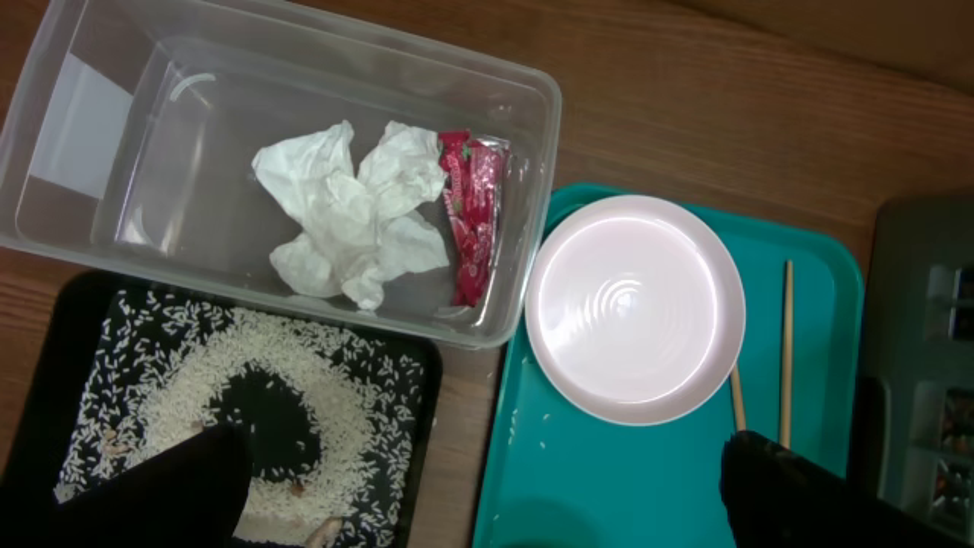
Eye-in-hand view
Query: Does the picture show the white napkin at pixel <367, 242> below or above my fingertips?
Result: above
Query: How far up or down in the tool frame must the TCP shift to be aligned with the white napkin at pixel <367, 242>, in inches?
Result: 2.6 inches down
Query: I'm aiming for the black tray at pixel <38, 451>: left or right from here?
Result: left
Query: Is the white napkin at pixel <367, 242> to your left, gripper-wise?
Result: yes
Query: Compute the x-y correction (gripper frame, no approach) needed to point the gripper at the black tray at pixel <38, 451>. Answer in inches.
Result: 12.7 inches left and 7.7 inches down
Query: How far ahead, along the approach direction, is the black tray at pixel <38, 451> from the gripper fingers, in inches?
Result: 7.4 inches
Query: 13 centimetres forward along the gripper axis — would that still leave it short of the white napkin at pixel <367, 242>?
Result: yes
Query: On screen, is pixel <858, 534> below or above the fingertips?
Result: below
